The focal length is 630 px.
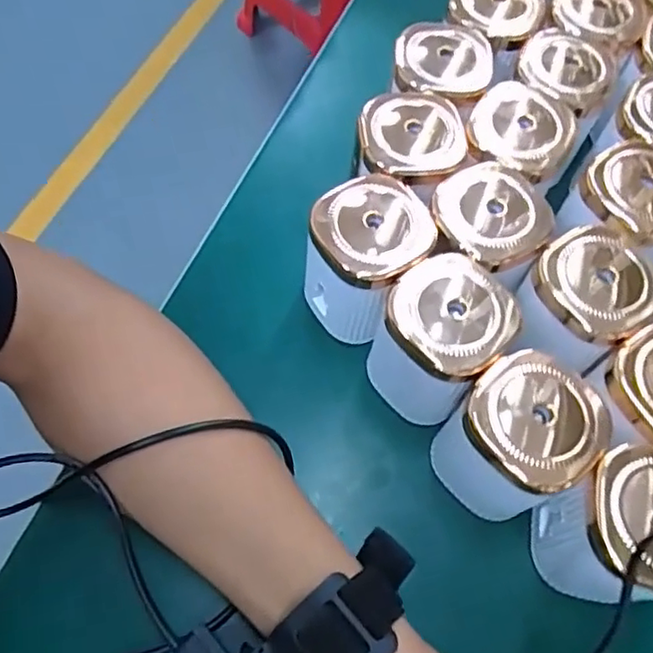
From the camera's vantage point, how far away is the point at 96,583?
1.007ft

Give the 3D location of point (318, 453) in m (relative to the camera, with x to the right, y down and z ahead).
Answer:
(-0.004, 0.068, 0.334)

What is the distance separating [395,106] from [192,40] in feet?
4.640

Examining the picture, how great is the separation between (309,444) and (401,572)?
0.316 feet

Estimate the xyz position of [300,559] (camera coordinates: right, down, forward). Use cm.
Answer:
(-1.1, 9.5, 25.4)

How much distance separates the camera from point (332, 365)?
34.0 cm

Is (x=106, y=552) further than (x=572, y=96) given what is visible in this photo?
No

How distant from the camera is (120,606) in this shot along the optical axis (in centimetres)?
30.8

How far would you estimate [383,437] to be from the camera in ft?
1.085

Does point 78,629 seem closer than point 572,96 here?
Yes

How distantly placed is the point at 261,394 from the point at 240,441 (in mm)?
76

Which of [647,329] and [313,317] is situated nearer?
[647,329]

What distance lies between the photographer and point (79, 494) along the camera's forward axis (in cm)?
30.3

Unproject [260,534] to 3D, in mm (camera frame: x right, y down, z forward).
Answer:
(-27, 84, 254)

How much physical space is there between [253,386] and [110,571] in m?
0.115

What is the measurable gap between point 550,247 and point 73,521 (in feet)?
0.867

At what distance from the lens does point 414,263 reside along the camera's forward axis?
0.287 m

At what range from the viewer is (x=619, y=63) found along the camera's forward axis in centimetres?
37.6

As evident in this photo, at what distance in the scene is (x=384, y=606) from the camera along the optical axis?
23.8 centimetres

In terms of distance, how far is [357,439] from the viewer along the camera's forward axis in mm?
333

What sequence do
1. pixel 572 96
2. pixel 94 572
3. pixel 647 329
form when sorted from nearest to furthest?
pixel 647 329
pixel 94 572
pixel 572 96

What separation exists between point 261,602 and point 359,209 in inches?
7.05

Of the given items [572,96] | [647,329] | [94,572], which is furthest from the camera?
[572,96]
